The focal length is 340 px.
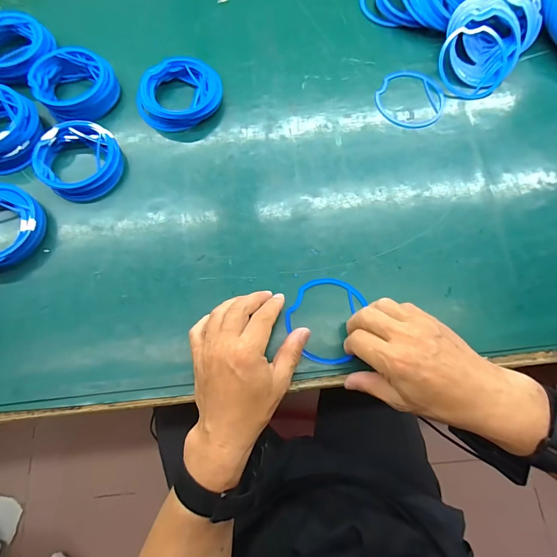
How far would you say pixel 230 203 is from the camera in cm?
41.4

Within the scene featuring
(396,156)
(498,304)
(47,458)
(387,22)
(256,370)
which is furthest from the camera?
(47,458)

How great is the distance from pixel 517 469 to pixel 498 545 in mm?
1120

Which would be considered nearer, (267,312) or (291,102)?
(267,312)

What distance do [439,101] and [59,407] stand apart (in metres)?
0.596

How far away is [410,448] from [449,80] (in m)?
0.544

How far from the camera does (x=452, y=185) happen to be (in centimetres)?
43.1

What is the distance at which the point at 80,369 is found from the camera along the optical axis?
1.166 ft

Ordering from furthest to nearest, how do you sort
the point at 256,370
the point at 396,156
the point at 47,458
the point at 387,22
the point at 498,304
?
the point at 47,458, the point at 387,22, the point at 396,156, the point at 498,304, the point at 256,370

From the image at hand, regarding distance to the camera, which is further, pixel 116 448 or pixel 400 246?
pixel 116 448

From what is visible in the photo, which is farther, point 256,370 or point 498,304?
point 498,304

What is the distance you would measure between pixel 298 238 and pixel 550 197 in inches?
12.74

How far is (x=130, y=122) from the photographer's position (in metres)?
0.454

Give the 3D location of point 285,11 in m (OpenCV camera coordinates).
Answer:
(0.010, -0.401, 0.506)

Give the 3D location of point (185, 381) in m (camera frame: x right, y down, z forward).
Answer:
(-0.097, 0.108, 0.355)

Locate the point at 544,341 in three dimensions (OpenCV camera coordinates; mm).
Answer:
(289, 68, 373)

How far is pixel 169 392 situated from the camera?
0.354 meters

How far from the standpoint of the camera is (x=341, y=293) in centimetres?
38.9

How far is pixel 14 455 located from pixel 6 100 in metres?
1.046

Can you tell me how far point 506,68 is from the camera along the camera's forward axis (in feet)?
1.549

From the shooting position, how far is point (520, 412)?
10.54 inches

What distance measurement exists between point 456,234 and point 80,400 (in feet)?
1.514

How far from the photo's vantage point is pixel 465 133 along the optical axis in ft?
1.501
